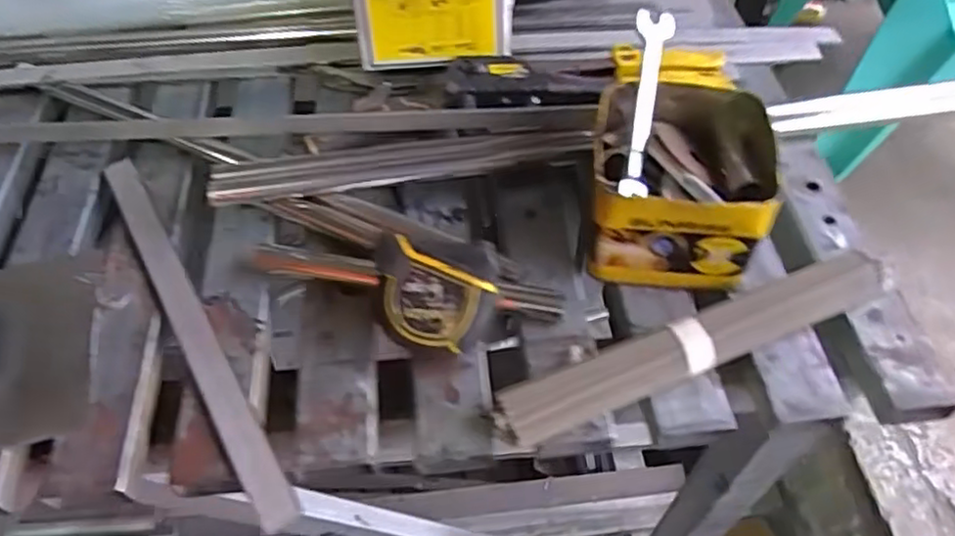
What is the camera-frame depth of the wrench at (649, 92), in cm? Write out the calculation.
Opposite edges: (660, 13), (641, 197)
Physical size across the view ~ 13.2 cm
Size in pixels = sqrt((660 - 641)**2 + (197 - 13)**2) = 185 px
Focal length ~ 680 px
Distance from the camera = focal length * physical size / size in pixels = 680 * 13.2 / 185 = 48.5 cm
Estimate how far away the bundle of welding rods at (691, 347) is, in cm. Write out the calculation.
Opposite edges: (497, 427), (884, 268)
Physical size across the view ~ 27.4 cm
Size in pixels = sqrt((884 - 497)**2 + (427 - 268)**2) = 418 px
Distance from the camera = focal length * physical size / size in pixels = 680 * 27.4 / 418 = 44.6 cm
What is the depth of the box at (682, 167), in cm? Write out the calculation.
Opposite edges: (681, 48), (681, 289)
Physical size across the view ~ 17.2 cm
Size in pixels = 289 - 48 = 241 px
Distance from the camera = focal length * physical size / size in pixels = 680 * 17.2 / 241 = 48.5 cm
